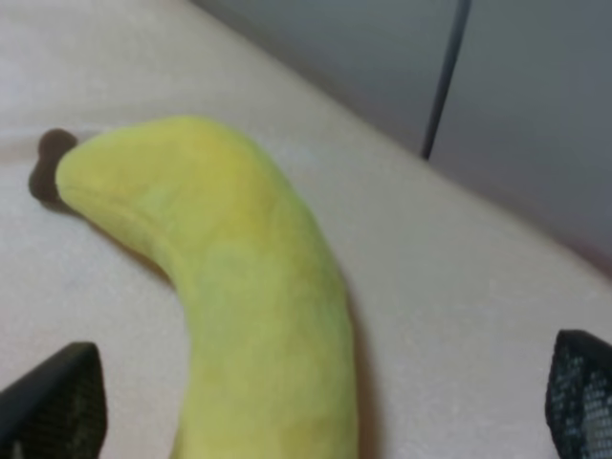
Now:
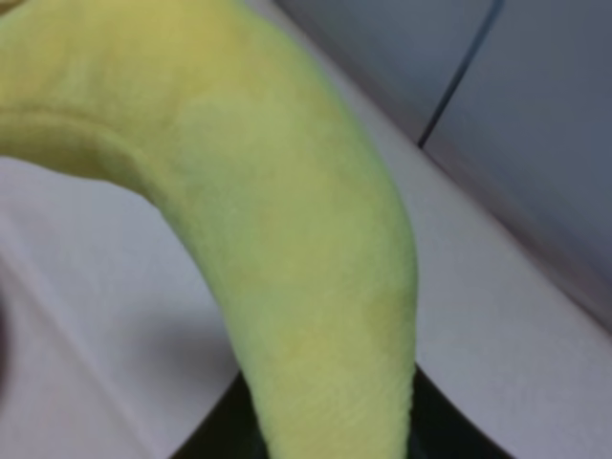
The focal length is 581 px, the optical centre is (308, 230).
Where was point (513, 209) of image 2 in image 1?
[565, 207]
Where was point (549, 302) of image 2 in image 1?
out of view
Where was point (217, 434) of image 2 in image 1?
on the gripper
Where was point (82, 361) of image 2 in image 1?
out of view
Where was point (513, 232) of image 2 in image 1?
[572, 241]
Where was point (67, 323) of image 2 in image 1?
out of view
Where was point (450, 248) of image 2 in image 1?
[482, 278]
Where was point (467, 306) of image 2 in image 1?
[528, 367]
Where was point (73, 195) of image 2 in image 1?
out of view
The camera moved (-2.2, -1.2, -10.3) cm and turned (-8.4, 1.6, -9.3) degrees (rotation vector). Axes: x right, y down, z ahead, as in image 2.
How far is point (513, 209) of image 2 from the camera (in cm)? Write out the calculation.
Same point in image 1: (565, 207)
Lens distortion: small
Corrected for the turn = (565, 207) rotated by (8.4, -1.6, 9.3) degrees = (556, 163)
Parallax in y = 163 - 209 = -46 px
Pixels from centre = 163 - 230 = -67 px
Depth = (focal length · move down - pixels from centre · move ahead) / parallax = (581 · (-1.2) - (-67) · (-10.3)) / (-46) = (-697.2 - 690.1) / (-46) = -1387.3 / (-46) = 30.2 cm
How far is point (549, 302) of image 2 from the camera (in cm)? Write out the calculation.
Same point in image 1: out of view, so can't triangulate
Depth by eye ≈ 28.9 cm
